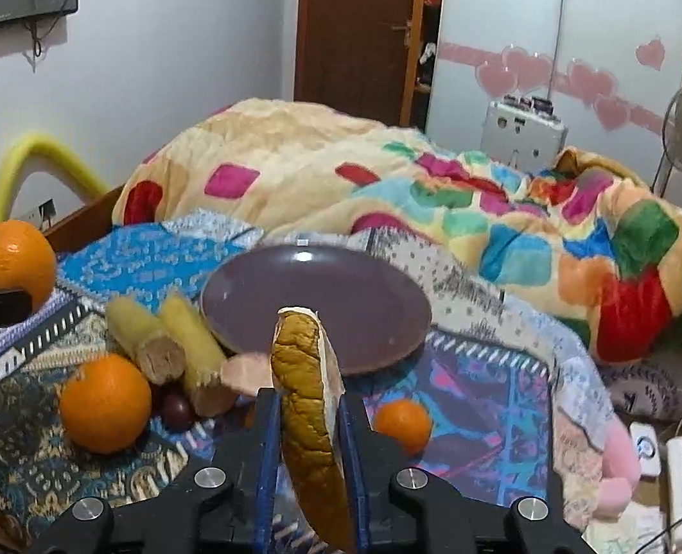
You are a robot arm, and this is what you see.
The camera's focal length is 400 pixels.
I wonder if the spot at (566,29) is further away from the camera than the spot at (113,214). Write 1 for yes and 0 for no.
1
Distance of the spot at (19,47) from camera < 0.6 meters? Write 1 for yes and 0 for no.
0
What distance is the spot at (415,447) from the camera at in metres? A rough figure will do.
About 0.22 meters.
